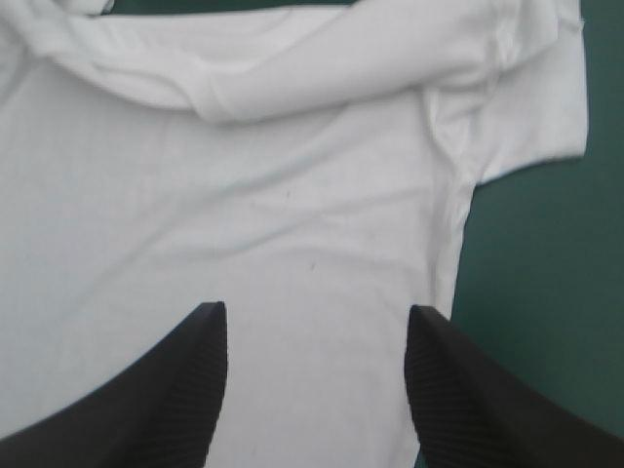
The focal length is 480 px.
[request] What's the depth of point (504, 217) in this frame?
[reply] 10.8 in
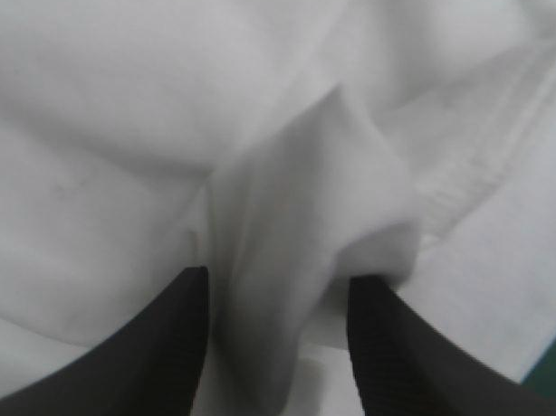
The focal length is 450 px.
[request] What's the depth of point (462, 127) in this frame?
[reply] 4.4 in
